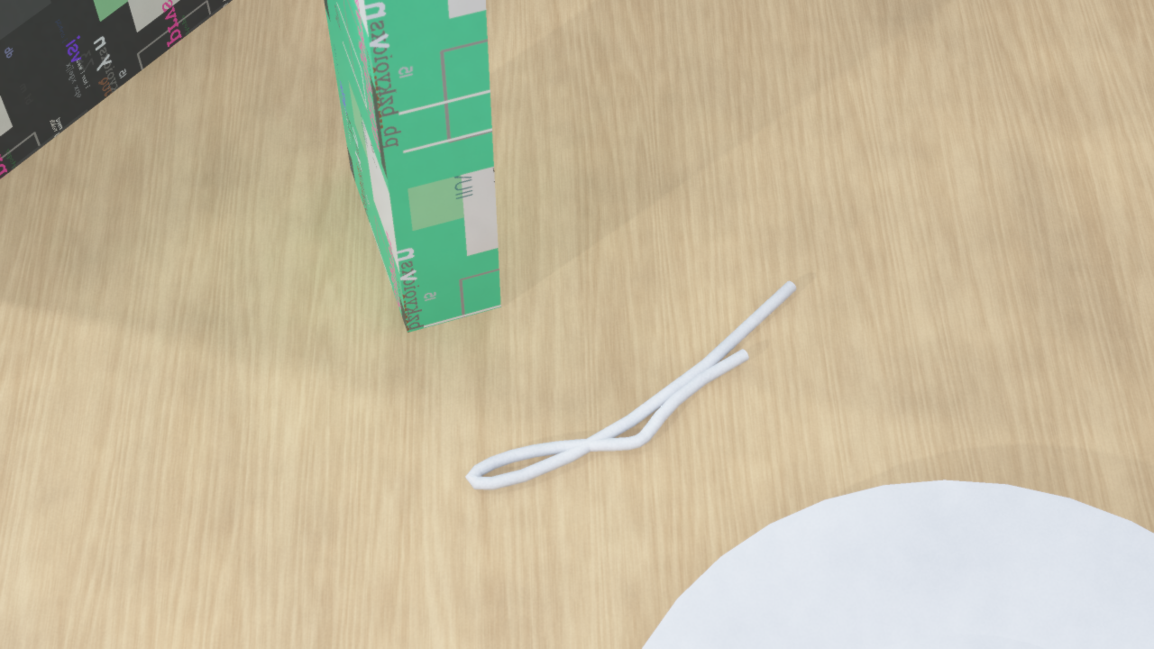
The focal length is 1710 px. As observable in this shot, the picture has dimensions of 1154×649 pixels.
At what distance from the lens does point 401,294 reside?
0.622 m

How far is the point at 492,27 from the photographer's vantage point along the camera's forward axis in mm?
730

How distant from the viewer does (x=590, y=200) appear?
0.677 metres

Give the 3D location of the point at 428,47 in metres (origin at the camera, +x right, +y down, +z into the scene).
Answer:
(-0.045, -0.085, 0.523)

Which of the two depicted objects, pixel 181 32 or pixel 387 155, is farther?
pixel 181 32

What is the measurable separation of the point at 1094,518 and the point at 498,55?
1.011 ft

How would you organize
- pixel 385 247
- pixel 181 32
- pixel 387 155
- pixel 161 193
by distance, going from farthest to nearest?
1. pixel 181 32
2. pixel 161 193
3. pixel 385 247
4. pixel 387 155

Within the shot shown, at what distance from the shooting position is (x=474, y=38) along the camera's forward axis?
0.526m

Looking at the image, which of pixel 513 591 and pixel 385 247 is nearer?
pixel 513 591

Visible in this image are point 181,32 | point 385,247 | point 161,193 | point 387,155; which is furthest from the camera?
point 181,32

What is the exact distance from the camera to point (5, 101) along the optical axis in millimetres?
659

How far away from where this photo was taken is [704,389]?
628mm

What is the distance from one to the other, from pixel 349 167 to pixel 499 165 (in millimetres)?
60

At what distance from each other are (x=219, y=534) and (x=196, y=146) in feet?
0.583

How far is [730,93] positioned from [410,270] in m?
0.176

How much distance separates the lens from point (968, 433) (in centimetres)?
61.8

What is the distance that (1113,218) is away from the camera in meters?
0.674

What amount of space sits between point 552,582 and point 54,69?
0.936 feet

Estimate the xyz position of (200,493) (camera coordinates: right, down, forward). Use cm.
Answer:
(-13.2, 5.9, 60.2)

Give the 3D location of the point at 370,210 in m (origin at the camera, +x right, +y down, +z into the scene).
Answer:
(-0.078, -0.043, 0.649)

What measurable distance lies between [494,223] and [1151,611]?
0.845ft

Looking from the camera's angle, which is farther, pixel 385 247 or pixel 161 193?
pixel 161 193

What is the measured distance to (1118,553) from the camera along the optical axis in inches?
22.69
